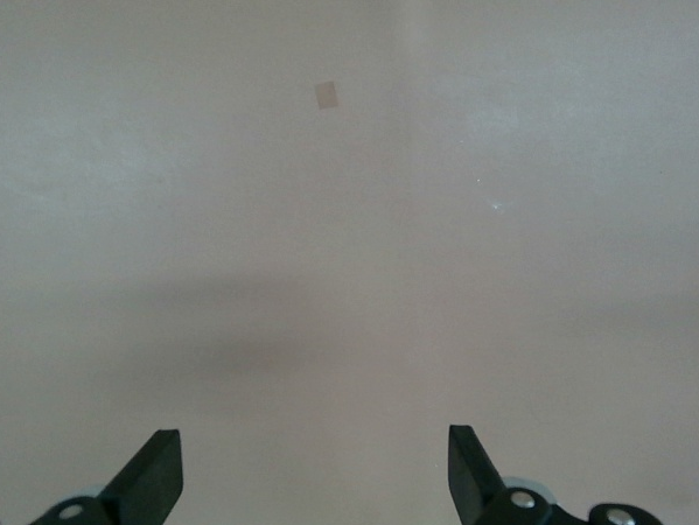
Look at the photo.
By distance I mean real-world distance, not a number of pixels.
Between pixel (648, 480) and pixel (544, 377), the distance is 21 centimeters.
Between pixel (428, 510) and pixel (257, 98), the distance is 60 centimeters.
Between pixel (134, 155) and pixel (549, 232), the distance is 53 centimeters.
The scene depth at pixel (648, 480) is 61 centimeters.
